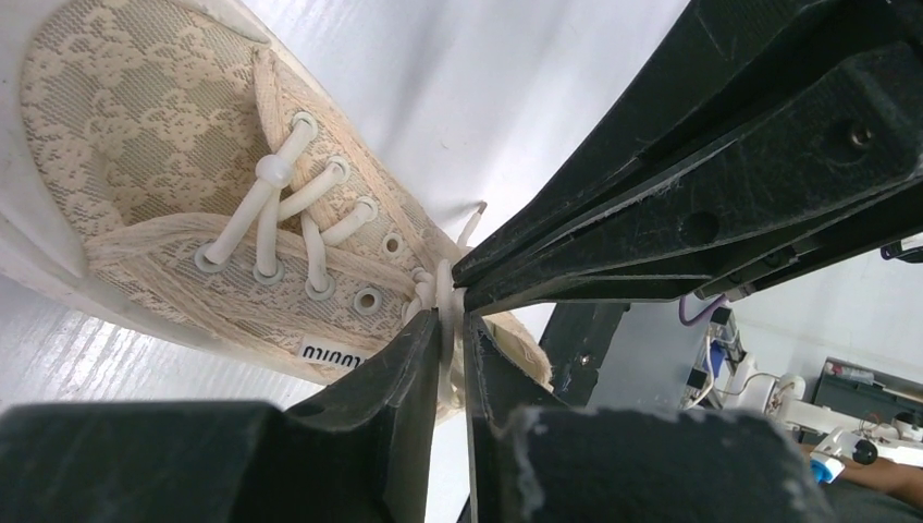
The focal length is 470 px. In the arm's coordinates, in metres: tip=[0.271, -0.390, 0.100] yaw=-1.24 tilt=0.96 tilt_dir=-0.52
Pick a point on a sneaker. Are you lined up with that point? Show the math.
Sneaker: at (212, 222)
Where the gripper would land if it went straight down: (444, 315)
Gap right in the image: about -0.054 m
Gap up in the image: about 0.034 m
Image right, in the arm's axes = (cos(yaw), sin(yaw)) = (cos(-1.24), sin(-1.24)) = (0.325, -0.946)
Image up, in the arm's axes = (-sin(yaw), cos(yaw)) = (0.946, 0.325)
Move = gap right * image right + gap up * image up = -0.054 * (0.325, -0.946) + 0.034 * (0.946, 0.325) = (0.015, 0.062) m
Goal = tip + move = (0.271, -0.390) + (0.015, 0.062) = (0.286, -0.328) m
Distance to move = sqrt(0.015^2 + 0.062^2) = 0.064 m
Lined up (within 0.02 m)? 0.064 >= 0.02, so no
